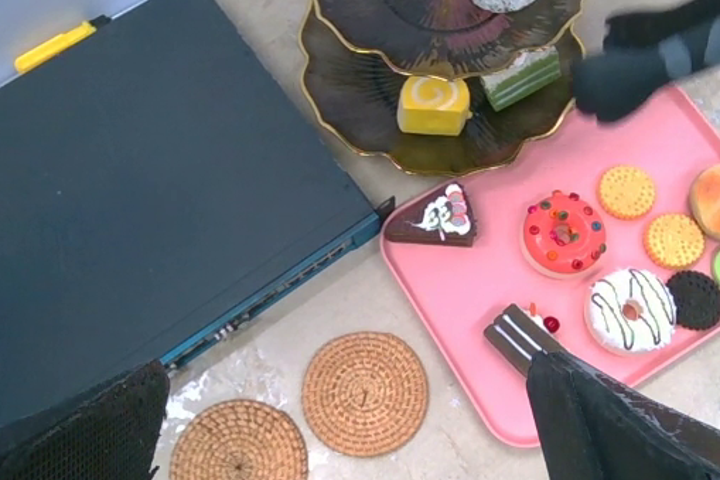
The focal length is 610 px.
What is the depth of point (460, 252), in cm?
51.1
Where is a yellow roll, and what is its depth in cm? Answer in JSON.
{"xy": [434, 102], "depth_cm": 50.2}
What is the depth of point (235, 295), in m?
0.467
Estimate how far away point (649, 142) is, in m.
0.531
